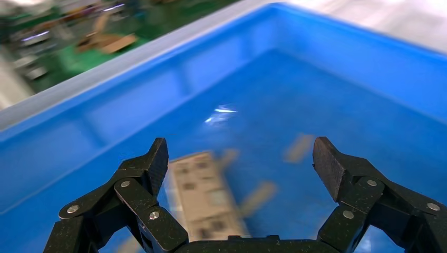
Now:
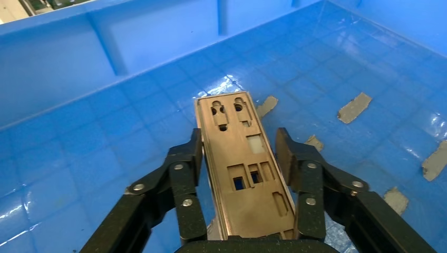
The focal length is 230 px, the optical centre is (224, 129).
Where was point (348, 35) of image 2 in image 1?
[294, 77]
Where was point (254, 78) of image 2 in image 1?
[219, 128]
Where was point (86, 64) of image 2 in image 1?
[76, 141]
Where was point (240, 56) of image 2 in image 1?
[206, 109]
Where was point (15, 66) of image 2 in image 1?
[19, 156]
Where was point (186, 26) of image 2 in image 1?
[157, 94]
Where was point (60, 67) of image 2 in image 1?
[56, 148]
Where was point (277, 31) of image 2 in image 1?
[235, 82]
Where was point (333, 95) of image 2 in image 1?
[284, 135]
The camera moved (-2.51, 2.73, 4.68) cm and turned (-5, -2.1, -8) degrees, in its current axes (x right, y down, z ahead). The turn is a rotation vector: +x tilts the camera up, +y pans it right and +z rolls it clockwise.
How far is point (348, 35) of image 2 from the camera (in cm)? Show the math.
In image 1: (294, 77)
Lens distortion: small
Without the rotation = (294, 77) rotated by (5, 2.1, 8) degrees = (313, 66)
Disparity in x = 313 - 348 = -35 px
Pixels from centre = 313 - 224 = 89 px
Depth = (focal length × move right - pixels from centre × move ahead) / disparity = (230 × (-2.51) - 89 × 4.68) / (-35) = (-577.3 - 416.52) / (-35) = -993.82 / (-35) = 28.4 cm
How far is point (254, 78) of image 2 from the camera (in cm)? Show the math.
In image 1: (219, 128)
Lens distortion: small
Without the rotation = (219, 128) rotated by (5, 2.1, 8) degrees = (229, 108)
Disparity in y = 108 - 78 = 30 px
Pixels from centre = 108 - 129 = -21 px
Depth = (focal length × move down - pixels from centre × move ahead) / disparity = (230 × 2.73 - (-21) × 4.68) / 30 = (627.9 - (-98.28)) / 30 = 726.18 / 30 = 24.2 cm
